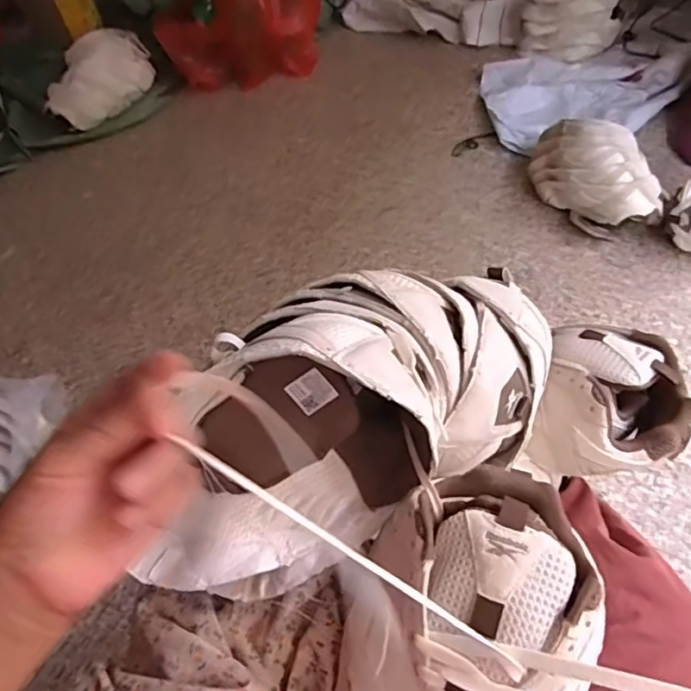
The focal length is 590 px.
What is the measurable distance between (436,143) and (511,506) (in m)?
1.145

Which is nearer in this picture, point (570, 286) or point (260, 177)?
point (570, 286)

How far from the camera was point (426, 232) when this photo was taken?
115.6 cm

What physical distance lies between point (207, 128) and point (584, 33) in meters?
0.909

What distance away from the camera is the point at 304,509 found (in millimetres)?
393

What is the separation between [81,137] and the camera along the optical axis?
139.1 centimetres

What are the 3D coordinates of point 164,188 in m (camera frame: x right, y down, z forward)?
(-0.406, -0.350, 1.333)

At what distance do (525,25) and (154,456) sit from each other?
1504 mm

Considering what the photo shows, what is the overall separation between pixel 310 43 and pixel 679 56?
86.1 centimetres

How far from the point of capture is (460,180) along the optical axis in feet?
4.104

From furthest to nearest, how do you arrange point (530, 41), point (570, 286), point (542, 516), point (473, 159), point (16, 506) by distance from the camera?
point (530, 41) > point (473, 159) > point (570, 286) > point (542, 516) > point (16, 506)

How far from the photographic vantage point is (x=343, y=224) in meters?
1.193

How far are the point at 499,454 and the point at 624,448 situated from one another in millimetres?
96

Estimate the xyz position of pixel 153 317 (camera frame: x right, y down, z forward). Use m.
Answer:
(-0.351, -0.051, 1.075)

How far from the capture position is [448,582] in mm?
326

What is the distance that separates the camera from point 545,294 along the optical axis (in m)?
1.043

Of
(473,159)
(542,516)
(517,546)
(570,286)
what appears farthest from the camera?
(473,159)

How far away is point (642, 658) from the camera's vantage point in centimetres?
34.7

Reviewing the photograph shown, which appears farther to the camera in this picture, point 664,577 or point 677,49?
point 677,49

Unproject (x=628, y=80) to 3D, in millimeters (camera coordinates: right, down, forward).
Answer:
(624, -581, 1321)

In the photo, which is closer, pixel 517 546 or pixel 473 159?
pixel 517 546

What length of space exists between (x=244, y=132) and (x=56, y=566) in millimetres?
1321

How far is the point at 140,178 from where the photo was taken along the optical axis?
1.342m
